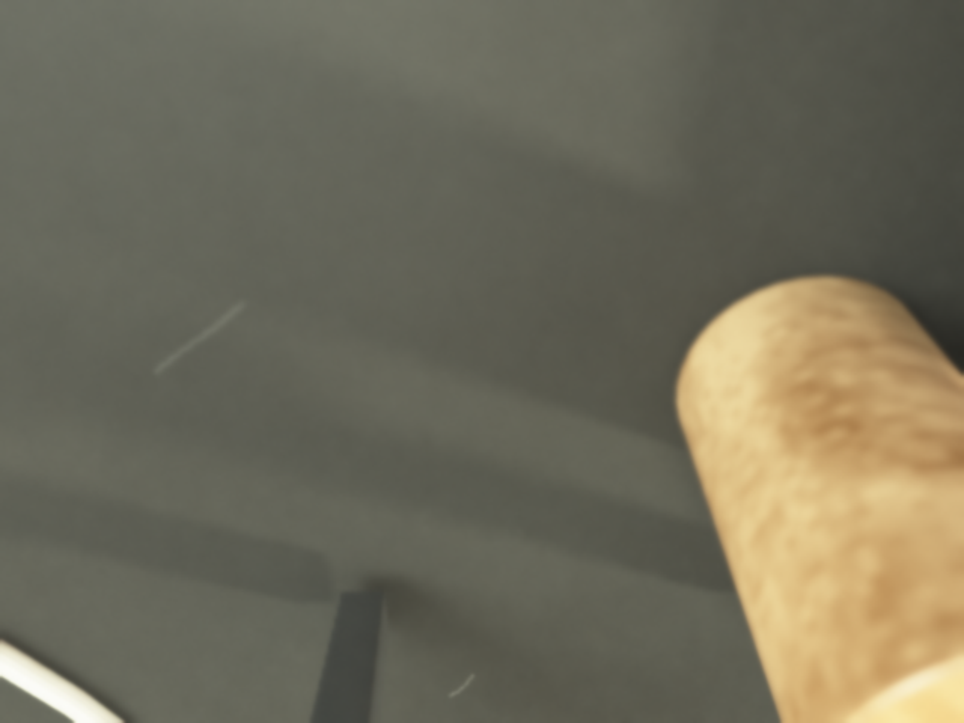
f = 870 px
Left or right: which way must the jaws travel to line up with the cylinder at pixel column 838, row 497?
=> Confirmed: right.
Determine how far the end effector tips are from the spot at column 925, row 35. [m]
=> Around 0.081 m, I'd say.
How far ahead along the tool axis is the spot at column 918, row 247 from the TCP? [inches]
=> 0.2 in ahead.
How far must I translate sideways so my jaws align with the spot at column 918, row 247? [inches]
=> Maybe 1.3 in right.
